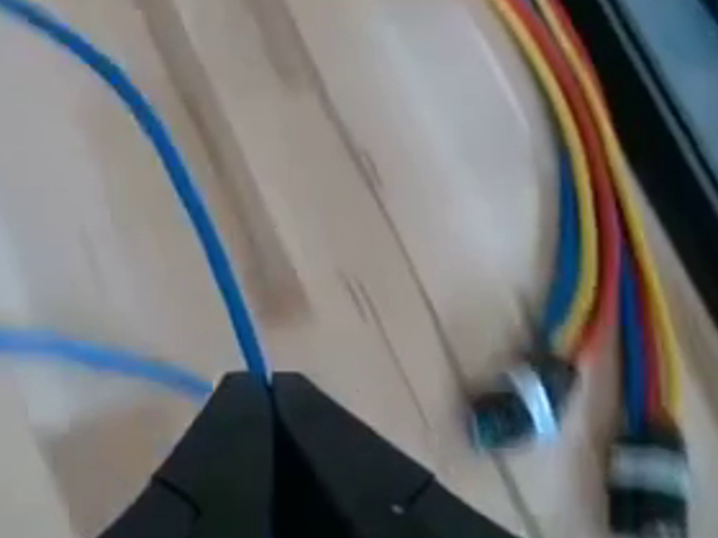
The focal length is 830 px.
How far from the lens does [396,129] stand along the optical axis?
0.934 feet

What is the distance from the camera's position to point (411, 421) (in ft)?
0.791

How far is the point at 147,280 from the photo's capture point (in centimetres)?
20.4

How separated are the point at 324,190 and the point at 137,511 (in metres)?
0.192

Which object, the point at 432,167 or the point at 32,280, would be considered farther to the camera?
the point at 432,167

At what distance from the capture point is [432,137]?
0.295 meters

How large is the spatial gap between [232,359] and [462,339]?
0.277 feet

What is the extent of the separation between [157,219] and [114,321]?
3.2 cm

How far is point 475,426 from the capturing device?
0.250 meters

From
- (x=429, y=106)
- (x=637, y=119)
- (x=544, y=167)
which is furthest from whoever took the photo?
(x=637, y=119)

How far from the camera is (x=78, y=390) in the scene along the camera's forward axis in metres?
0.181

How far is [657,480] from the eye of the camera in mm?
271

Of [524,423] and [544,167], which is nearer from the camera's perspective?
[524,423]

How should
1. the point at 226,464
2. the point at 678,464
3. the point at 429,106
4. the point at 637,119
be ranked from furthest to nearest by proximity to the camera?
the point at 637,119 → the point at 429,106 → the point at 678,464 → the point at 226,464

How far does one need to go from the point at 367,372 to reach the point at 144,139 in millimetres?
89

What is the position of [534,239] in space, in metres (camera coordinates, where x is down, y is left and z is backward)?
(-0.010, -0.059, -0.308)

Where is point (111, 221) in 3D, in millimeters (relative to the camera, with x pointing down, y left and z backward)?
(-12, 62, -203)

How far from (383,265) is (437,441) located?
0.054 m

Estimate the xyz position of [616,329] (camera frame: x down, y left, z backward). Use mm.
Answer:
(21, -85, -306)

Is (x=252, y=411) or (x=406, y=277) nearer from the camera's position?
(x=252, y=411)

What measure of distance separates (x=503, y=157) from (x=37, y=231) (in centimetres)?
18.2

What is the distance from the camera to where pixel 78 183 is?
201 mm

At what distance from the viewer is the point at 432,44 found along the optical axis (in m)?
0.315
